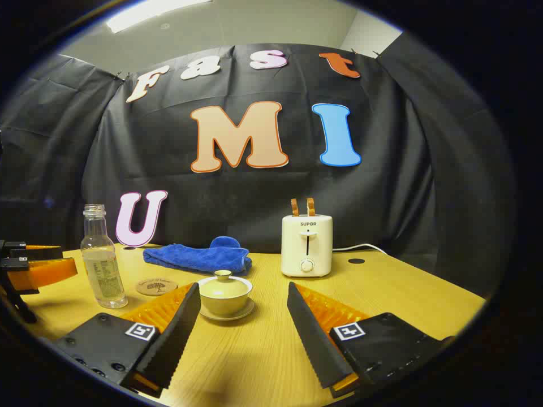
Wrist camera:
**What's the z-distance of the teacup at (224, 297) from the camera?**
approximately 20.7cm

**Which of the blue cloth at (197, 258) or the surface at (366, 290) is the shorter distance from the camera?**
the surface at (366, 290)

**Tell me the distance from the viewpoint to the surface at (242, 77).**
approximately 69.3cm

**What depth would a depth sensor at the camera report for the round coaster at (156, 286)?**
approximately 29.2cm

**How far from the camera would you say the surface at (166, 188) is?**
approximately 69.8cm

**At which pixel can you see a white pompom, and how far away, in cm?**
The camera can't see the white pompom from here.

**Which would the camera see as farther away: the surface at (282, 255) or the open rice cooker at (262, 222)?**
I don't see any open rice cooker in this image.

